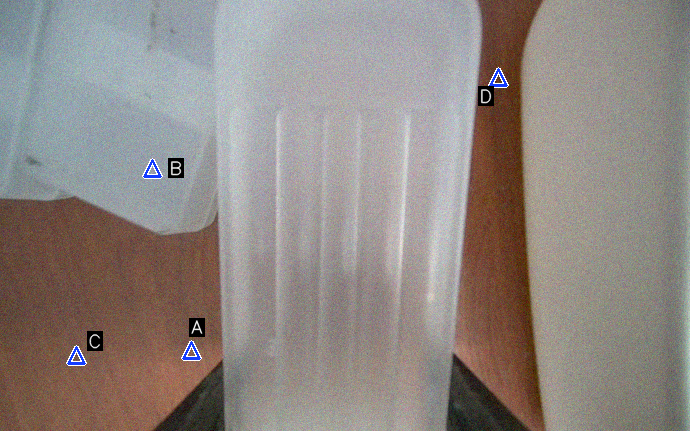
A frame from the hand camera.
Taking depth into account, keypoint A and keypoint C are 6.5 cm apart.
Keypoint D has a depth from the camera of 10.7 cm.
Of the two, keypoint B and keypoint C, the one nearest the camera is keypoint B.
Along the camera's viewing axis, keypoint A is 13.1 cm out.
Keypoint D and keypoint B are 14.8 cm apart.
